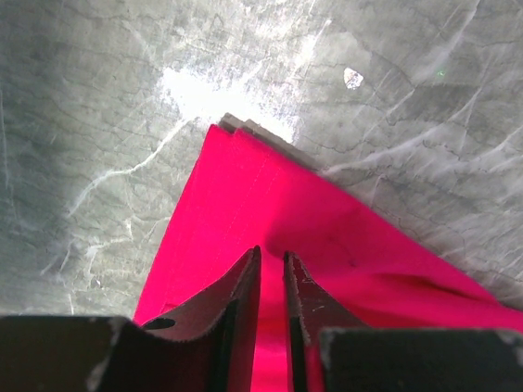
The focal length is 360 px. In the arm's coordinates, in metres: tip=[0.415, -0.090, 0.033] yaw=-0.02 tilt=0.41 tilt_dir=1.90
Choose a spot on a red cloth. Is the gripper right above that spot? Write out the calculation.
Red cloth: at (247, 196)
Where the gripper would land: (278, 238)
Offset right in the image ≈ -0.014 m
Offset up in the image ≈ 0.020 m
Image right, in the arm's axes = (cos(yaw), sin(yaw)) = (cos(-0.02), sin(-0.02)) = (1.000, -0.020)
Image up, in the arm's axes = (-sin(yaw), cos(yaw)) = (0.020, 1.000)
Move = offset right × image right + offset up × image up = -0.014 × (1.000, -0.020) + 0.020 × (0.020, 1.000) = (-0.014, 0.020) m
Target = tip + move = (0.415, -0.090) + (-0.014, 0.020) = (0.401, -0.070) m
Distance to move = √((-0.014)² + 0.020²) = 0.024 m
Lined up (within 0.02 m)? 0.024 ≥ 0.02, so no
